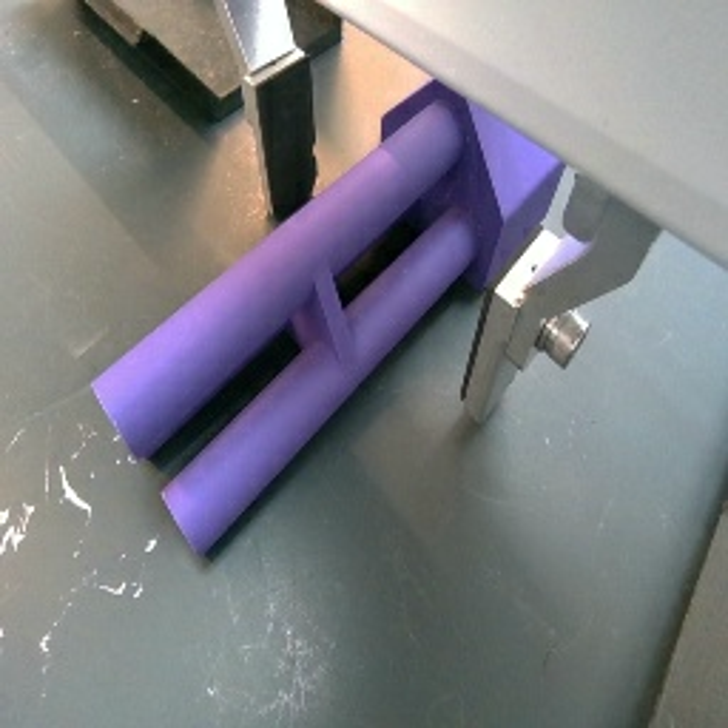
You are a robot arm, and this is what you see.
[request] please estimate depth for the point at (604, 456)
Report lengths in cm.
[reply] 13.3 centimeters
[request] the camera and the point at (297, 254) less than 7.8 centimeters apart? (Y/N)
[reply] N
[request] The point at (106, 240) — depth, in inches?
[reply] 6.2 inches
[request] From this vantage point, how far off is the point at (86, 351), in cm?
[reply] 13.7 centimeters
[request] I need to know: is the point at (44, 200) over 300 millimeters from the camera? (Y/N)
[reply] N
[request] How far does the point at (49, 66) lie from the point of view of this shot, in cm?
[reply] 20.0 centimeters
